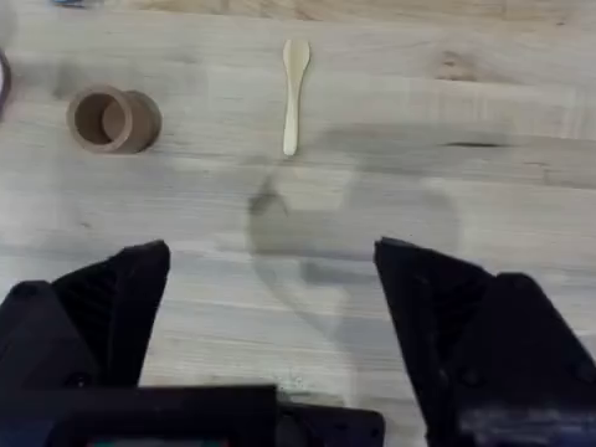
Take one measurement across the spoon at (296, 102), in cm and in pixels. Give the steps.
True size ~ 10.5 cm
Edges: (296, 40), (296, 153)
Apparent size = 153 - 40 = 113 px
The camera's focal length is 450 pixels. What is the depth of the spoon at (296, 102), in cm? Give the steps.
Distance = focal length * true size / apparent size = 450 * 10.5 / 113 = 41.8 cm
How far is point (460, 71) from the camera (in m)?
0.42
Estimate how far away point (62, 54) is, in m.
0.44
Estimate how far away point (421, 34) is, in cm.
42.1
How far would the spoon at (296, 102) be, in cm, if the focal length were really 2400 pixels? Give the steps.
Distance = focal length * true size / apparent size = 2400 * 10.5 / 113 = 223.0 cm
